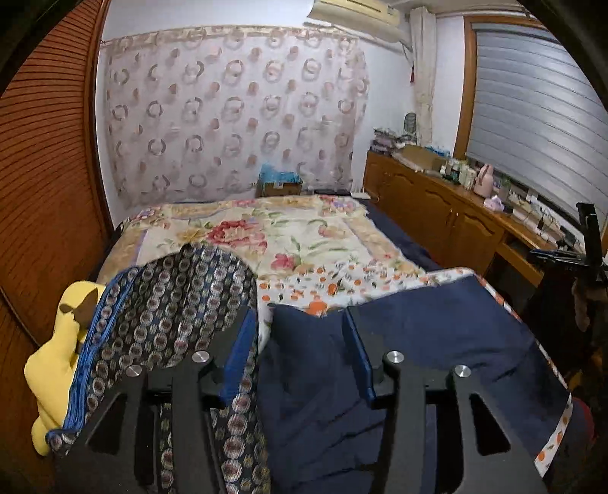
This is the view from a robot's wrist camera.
Q: Is it the case that the spot at (x=276, y=205) lies farther from the camera than the patterned blue-grey garment seen at (x=170, y=304)?
A: Yes
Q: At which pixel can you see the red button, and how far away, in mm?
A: The camera can't see the red button from here.
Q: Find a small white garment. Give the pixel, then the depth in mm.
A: I can't answer that: there isn't a small white garment in the photo.
